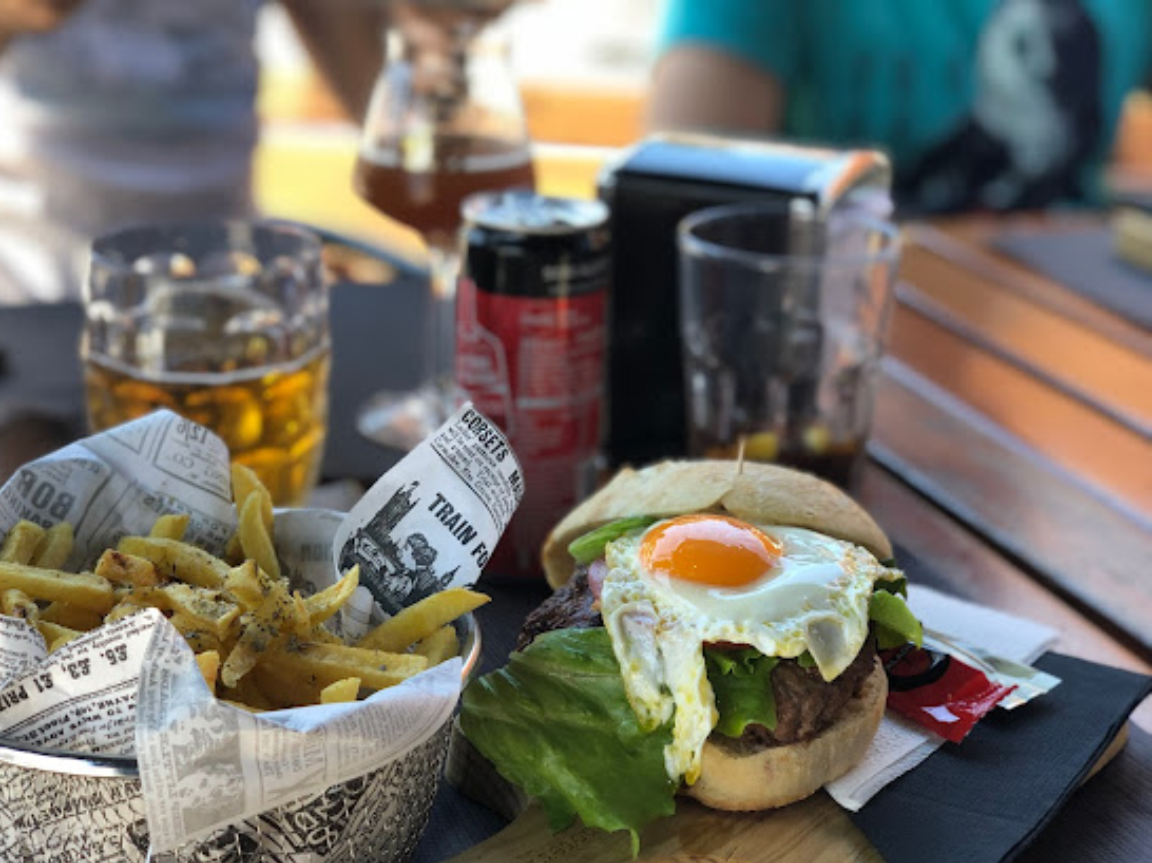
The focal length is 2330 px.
> Before I go further, how long is the beef patty at (788, 674), in inches? Roughly is fine. Format: JSON
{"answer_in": 4}
> How much does the red soda can at (534, 351) measure along its longest side, in inches? Roughly is fine. Format: JSON
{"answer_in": 6}
> What's the grasp width for the burger at (697, 646), in inches? Roughly is fine. Format: JSON
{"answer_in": 4}
> need width of the red soda can at (534, 351)
I need it in inches. Roughly is fine. Format: JSON
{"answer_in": 2}
> In this picture, how far from the camera is the fried egg at (726, 606), in inches? Roughly is fine. Format: JSON
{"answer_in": 28}
